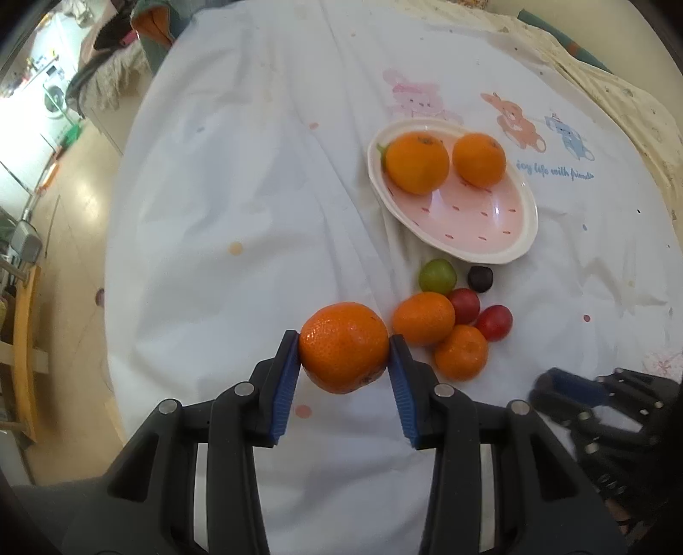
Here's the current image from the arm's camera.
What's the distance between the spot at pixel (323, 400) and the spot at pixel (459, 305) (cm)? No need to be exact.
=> They're about 12 cm apart.
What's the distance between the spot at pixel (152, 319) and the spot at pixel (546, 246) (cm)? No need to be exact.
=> They're about 39 cm apart.
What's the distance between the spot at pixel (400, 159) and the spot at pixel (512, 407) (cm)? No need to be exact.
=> They're about 21 cm apart.
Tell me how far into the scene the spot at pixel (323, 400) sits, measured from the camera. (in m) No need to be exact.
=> Roughly 0.16 m.
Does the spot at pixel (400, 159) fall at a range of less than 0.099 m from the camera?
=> No
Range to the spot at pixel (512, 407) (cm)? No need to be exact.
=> Depth: 6 cm.
